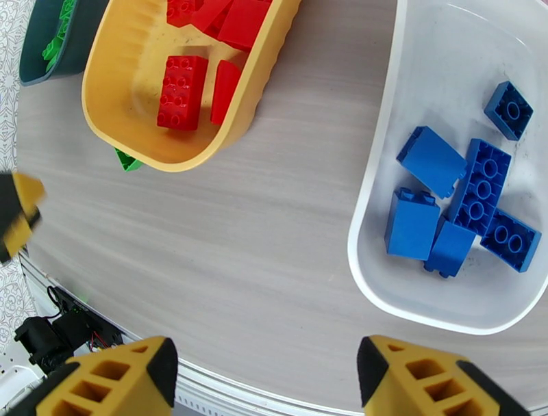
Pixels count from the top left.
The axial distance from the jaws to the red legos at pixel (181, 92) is 6.9 in.
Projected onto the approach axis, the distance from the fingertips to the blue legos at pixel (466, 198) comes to 3.8 in.
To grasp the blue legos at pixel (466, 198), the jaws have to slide right.
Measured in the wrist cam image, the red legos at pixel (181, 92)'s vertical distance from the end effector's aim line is 2.9 in up.
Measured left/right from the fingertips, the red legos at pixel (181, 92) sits 3.0 in to the left.
